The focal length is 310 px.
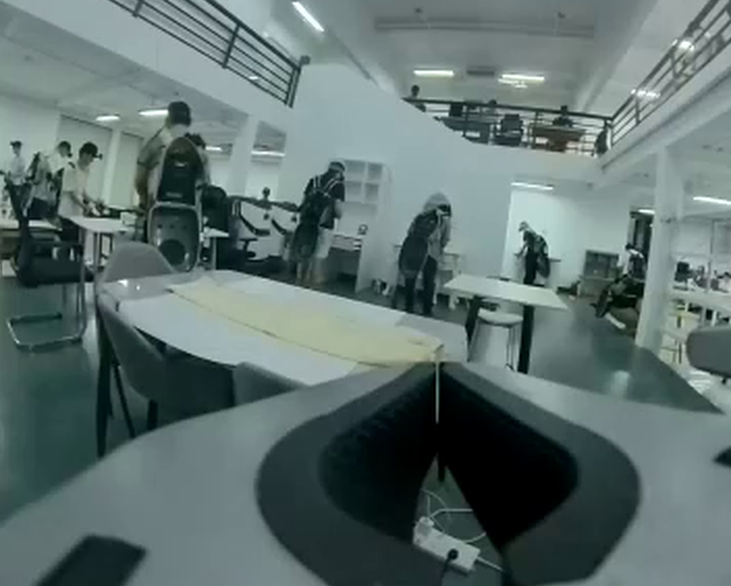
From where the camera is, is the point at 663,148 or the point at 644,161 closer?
the point at 663,148

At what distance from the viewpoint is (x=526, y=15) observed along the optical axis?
4455 millimetres

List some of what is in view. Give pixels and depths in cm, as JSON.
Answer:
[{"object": "pants", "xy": [306, 316], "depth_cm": 109.2}]

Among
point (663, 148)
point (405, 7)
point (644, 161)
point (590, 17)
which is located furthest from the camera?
point (405, 7)

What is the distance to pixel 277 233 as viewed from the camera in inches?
195.23

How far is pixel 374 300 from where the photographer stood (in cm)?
435.9

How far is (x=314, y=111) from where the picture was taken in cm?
505.6

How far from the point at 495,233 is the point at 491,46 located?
591.5 cm

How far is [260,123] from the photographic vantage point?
5026 millimetres

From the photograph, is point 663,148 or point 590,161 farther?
point 590,161

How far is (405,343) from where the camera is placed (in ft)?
3.058

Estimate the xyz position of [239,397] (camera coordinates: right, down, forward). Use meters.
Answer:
(-0.276, 0.235, 0.708)

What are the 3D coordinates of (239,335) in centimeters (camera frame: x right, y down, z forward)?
(-34.2, 12.3, 88.3)

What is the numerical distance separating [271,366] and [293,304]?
0.497 metres

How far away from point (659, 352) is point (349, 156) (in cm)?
520.4

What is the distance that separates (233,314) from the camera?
1.008 meters

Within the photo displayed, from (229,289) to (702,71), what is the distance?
390.7 cm

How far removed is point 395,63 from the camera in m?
7.973
